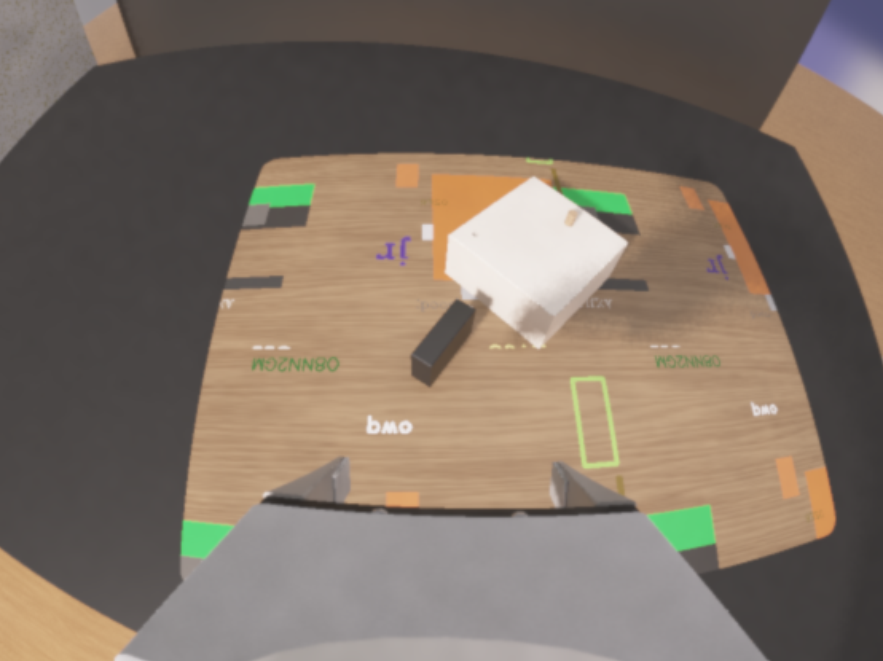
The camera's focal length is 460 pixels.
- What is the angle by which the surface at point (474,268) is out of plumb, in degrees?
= 0
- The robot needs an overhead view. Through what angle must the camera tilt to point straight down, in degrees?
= 30
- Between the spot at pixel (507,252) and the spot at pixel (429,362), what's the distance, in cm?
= 9.3
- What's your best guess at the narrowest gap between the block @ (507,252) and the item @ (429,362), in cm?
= 2.5
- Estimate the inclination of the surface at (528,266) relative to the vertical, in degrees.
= 90
